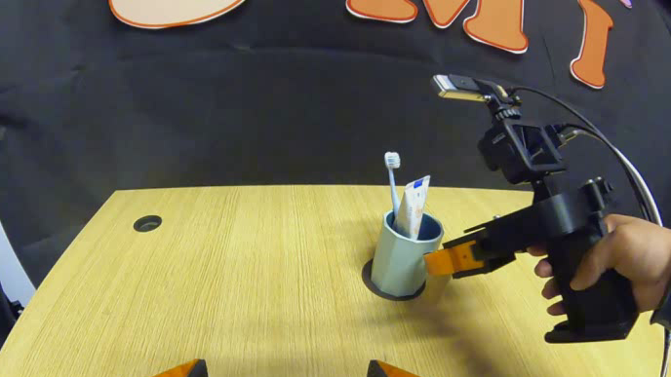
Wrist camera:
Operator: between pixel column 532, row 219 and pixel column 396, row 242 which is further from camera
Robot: Pixel column 396, row 242 is more distant.
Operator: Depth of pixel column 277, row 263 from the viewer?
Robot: 43.6 centimetres or so.
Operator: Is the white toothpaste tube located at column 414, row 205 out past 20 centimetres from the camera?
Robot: yes
